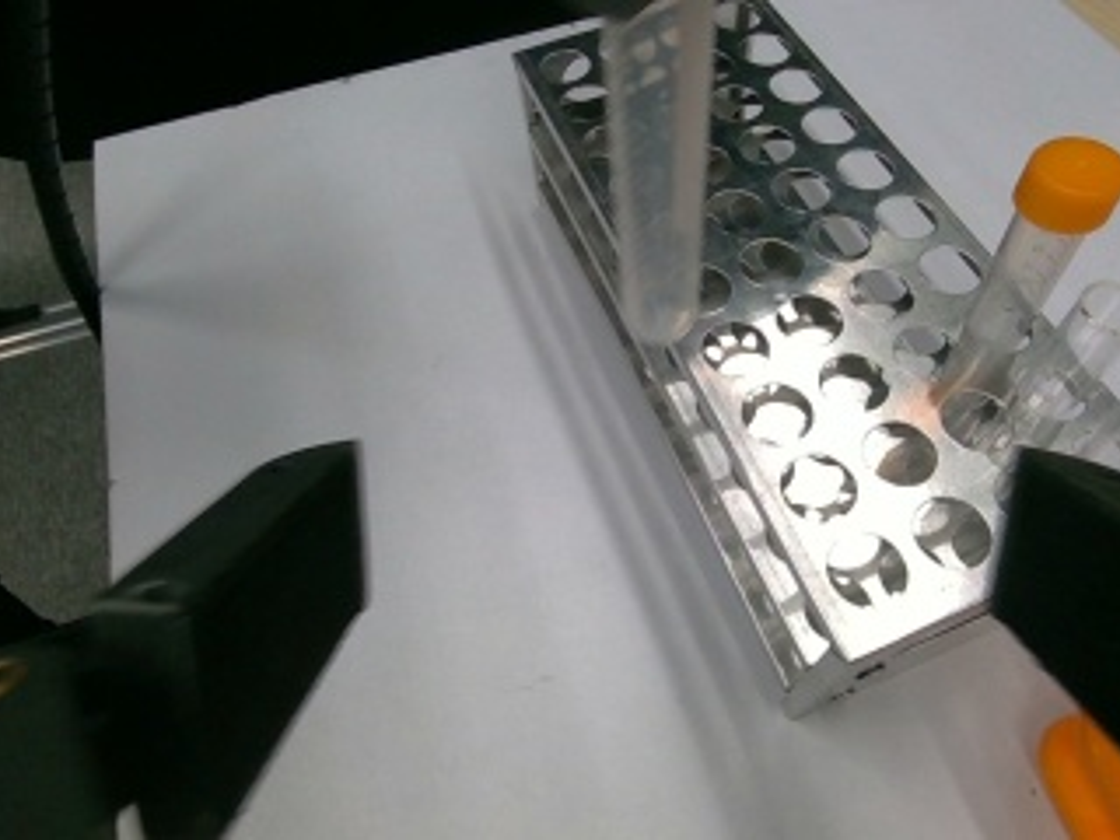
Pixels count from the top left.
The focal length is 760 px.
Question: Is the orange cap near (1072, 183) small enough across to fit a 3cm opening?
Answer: Yes

